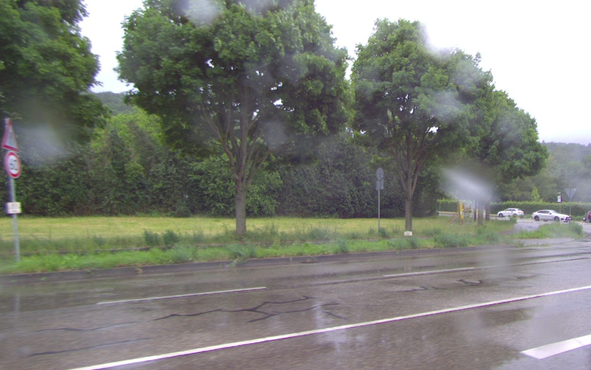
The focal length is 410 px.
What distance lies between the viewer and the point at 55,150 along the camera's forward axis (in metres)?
42.3

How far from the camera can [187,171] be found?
45296 mm

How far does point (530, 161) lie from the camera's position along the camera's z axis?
3388 centimetres

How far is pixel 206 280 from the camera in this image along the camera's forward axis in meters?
11.3

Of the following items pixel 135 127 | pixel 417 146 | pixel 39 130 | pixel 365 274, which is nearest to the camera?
pixel 365 274

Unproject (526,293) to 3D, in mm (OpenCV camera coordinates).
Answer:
(4168, 1865, 6913)

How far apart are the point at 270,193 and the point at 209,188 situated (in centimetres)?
768

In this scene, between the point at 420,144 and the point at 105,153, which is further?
the point at 105,153

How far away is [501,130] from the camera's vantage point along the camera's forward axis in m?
25.8

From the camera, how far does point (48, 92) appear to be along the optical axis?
12977mm

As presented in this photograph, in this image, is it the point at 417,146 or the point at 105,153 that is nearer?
the point at 417,146

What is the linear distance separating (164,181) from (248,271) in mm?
35059

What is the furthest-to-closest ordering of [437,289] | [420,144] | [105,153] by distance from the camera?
1. [105,153]
2. [420,144]
3. [437,289]

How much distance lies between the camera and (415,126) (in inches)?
788

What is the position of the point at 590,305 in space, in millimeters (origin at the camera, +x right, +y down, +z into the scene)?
(4716, 1842, 6007)

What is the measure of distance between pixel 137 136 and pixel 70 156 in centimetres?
708

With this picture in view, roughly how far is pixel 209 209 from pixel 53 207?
14.1 meters

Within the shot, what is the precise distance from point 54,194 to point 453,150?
36601 mm

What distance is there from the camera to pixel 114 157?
44.6 meters

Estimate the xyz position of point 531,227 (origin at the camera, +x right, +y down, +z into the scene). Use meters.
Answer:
(15.05, 2.57, 24.63)

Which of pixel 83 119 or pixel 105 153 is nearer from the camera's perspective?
pixel 83 119

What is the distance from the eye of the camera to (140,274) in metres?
10.4

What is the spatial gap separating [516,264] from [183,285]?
9.01 m
